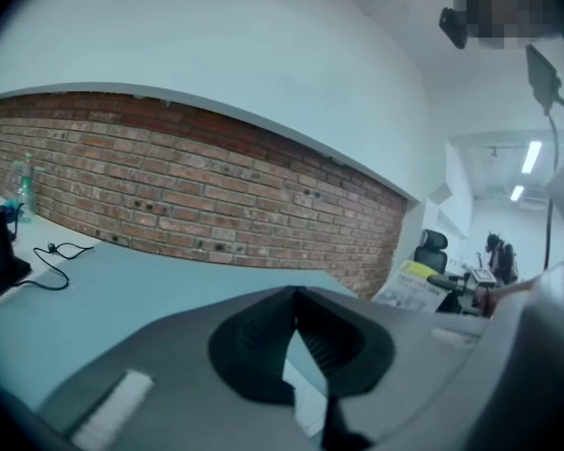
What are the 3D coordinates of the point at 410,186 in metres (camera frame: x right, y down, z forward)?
(1.001, -0.293, 0.949)

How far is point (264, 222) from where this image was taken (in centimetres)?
74.2

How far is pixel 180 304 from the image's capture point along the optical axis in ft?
1.250

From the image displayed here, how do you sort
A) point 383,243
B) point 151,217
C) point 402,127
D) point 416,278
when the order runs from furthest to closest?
point 383,243
point 402,127
point 151,217
point 416,278

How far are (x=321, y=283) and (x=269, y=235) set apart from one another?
0.361 m

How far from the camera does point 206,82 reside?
1.334 ft

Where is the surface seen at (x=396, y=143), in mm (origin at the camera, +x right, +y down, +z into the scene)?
(792, -559, 810)

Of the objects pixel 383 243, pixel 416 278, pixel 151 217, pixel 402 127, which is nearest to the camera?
pixel 416 278

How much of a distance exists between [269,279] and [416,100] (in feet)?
6.341

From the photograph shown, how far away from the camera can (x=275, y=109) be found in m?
0.519

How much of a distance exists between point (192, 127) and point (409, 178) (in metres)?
1.426

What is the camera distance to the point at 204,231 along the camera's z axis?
65.0 cm

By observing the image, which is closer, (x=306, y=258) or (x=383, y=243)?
(x=306, y=258)

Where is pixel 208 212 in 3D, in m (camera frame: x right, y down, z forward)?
(-0.321, -0.052, 0.642)

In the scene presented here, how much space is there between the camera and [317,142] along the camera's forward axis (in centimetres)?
62.8

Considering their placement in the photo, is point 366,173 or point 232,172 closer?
point 232,172

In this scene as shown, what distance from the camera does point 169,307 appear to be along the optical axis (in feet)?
1.157

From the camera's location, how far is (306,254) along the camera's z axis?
865 mm

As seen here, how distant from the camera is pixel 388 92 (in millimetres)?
710

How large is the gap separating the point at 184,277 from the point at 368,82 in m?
1.413

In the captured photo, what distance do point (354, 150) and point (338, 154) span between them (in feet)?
0.304

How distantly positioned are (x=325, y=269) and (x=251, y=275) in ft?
1.622

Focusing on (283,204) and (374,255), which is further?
(374,255)
